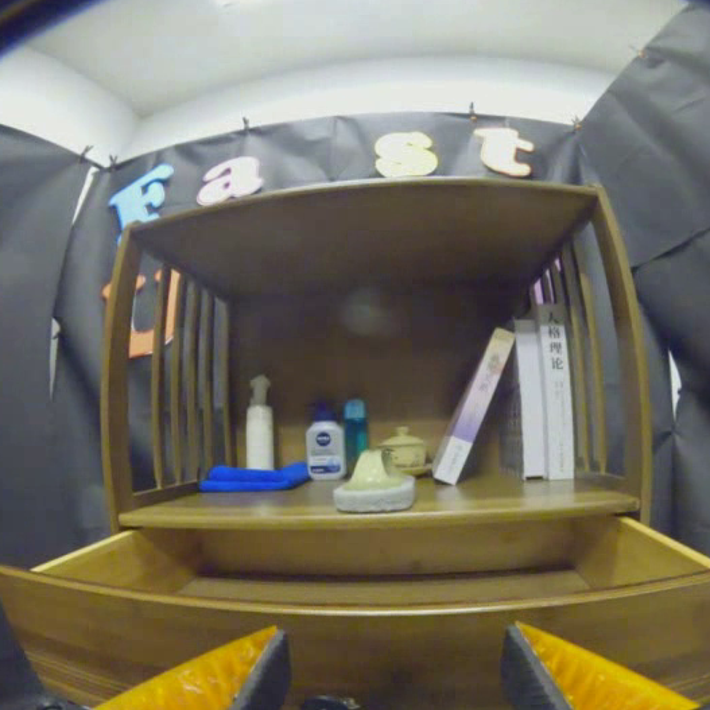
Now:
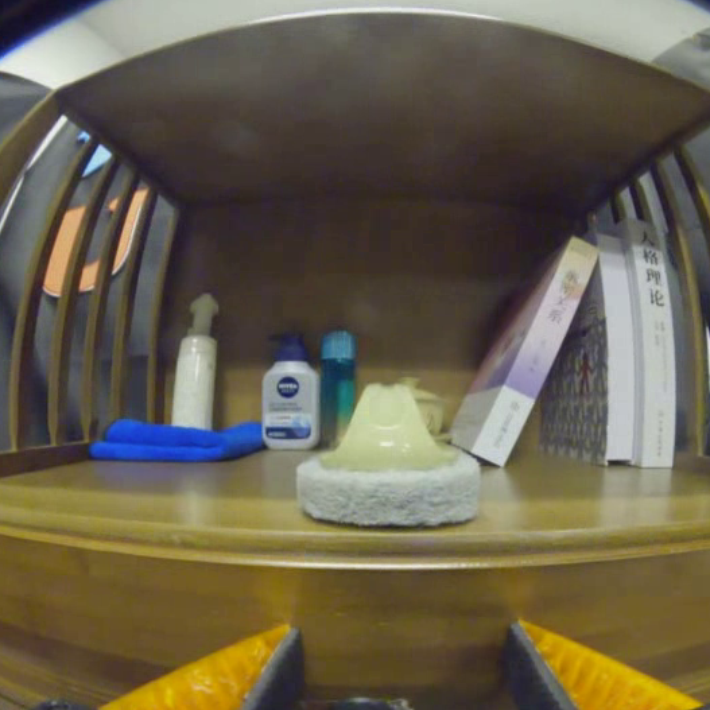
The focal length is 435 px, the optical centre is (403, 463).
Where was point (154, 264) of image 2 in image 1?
[220, 352]
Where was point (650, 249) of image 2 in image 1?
[554, 326]
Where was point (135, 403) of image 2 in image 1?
[219, 453]
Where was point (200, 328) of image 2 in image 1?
[259, 399]
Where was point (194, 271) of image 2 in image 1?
[247, 352]
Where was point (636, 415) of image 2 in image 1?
[544, 446]
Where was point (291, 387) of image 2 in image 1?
[325, 439]
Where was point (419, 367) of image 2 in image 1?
[411, 419]
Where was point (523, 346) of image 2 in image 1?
[464, 409]
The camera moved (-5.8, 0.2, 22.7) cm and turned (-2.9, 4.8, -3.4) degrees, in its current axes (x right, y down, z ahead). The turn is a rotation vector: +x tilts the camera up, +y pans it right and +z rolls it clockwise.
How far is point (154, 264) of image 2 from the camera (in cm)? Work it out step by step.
In image 1: (220, 352)
Lens distortion: too large to triangulate
Depth by eye ≈ 39.4 cm
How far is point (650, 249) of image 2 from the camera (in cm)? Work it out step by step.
In image 1: (554, 326)
Lens distortion: too large to triangulate
Depth by eye ≈ 30.2 cm
